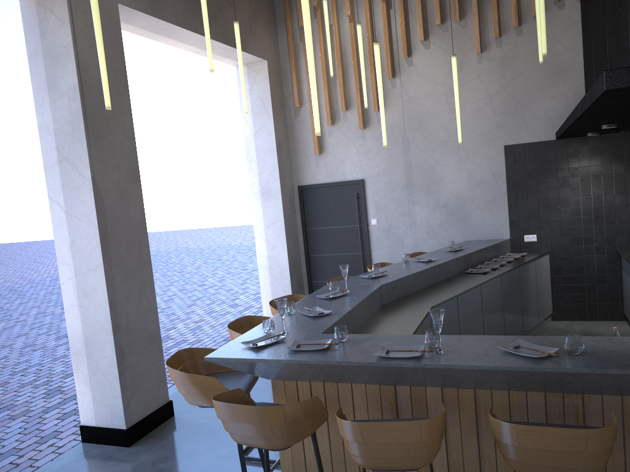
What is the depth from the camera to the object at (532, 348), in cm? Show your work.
Edge pixels: (499, 346), (558, 355)
Real span across the line of sight ~ 29.9 cm
Apparent span = sqrt((558 - 499)**2 + (355 - 346)**2) = 60 px
Focal length ~ 550 px
Depth = focal length * real span / apparent span = 550 * 29.9 / 60 = 274.1 cm
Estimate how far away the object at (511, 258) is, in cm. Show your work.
Edge pixels: (497, 257), (523, 257)
Real span across the line of sight ~ 31.1 cm
Apparent span = 523 - 497 = 26 px
Depth = focal length * real span / apparent span = 550 * 31.1 / 26 = 657.9 cm
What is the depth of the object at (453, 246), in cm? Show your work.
Edge pixels: (443, 249), (464, 246)
Real span across the line of sight ~ 25.1 cm
Apparent span = sqrt((464 - 443)**2 + (249 - 246)**2) = 21 px
Depth = focal length * real span / apparent span = 550 * 25.1 / 21 = 657.4 cm
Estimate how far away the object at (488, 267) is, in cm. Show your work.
Edge pixels: (473, 268), (499, 267)
Real span across the line of sight ~ 28.9 cm
Apparent span = sqrt((499 - 473)**2 + (268 - 267)**2) = 26 px
Depth = focal length * real span / apparent span = 550 * 28.9 / 26 = 611.3 cm
